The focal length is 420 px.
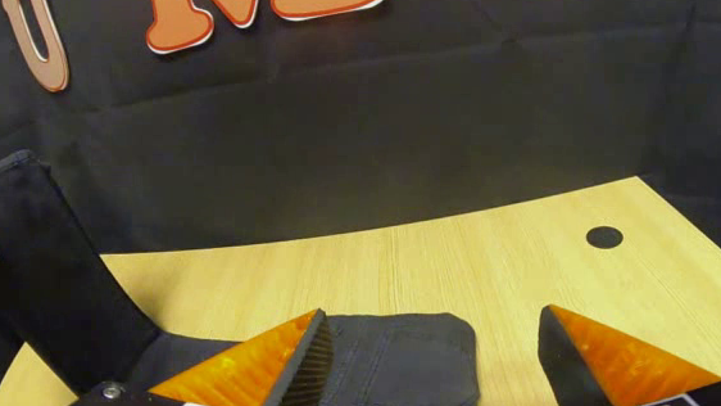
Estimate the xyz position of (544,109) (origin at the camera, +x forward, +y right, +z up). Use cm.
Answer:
(52.5, 26.0, 14.5)

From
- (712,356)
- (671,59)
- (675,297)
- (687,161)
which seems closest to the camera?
(712,356)

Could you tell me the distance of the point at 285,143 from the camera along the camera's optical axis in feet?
1.919

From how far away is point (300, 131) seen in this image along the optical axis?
0.570 meters

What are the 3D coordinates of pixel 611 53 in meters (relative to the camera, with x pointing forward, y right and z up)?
(0.457, 0.346, 0.229)

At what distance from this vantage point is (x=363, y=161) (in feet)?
1.957

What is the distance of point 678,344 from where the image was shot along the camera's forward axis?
12.48 inches

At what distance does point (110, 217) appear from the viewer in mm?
737

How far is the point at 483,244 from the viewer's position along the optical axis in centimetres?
57.4

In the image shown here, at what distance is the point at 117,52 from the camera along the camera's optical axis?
50.3 cm

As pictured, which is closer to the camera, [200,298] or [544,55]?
[544,55]

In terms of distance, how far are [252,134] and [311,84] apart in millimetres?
127

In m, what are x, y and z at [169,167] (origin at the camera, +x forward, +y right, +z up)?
(0.632, -0.319, 0.055)

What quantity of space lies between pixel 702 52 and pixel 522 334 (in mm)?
548

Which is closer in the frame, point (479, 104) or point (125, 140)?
point (479, 104)

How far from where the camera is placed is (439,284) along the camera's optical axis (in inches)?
20.82

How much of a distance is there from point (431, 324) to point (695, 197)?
1.921ft

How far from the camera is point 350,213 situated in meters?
0.666

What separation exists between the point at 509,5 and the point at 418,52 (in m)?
0.136

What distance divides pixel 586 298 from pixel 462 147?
0.296 metres

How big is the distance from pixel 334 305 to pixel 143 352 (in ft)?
1.006

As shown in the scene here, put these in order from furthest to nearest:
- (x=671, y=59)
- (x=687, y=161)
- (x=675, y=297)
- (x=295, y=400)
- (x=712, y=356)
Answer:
(x=687, y=161) → (x=671, y=59) → (x=675, y=297) → (x=712, y=356) → (x=295, y=400)

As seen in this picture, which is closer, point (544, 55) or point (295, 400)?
point (295, 400)
